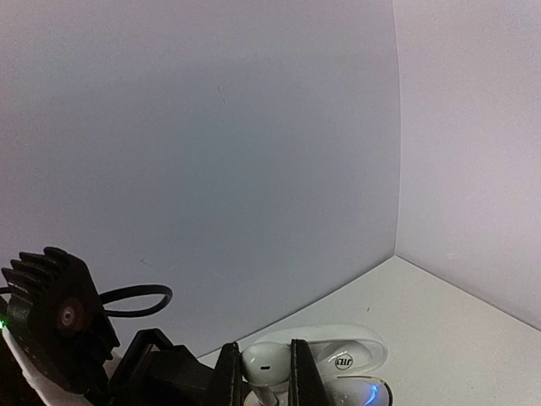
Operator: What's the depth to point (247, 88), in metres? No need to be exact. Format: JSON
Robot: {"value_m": 0.42}
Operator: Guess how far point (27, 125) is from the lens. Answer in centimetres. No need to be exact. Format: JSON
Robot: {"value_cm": 28}
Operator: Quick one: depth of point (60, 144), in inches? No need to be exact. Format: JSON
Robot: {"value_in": 12}
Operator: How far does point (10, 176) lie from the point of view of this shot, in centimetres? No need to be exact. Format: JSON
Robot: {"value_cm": 28}
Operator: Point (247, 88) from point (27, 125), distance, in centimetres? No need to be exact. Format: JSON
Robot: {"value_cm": 31}
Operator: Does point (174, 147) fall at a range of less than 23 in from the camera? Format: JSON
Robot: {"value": true}
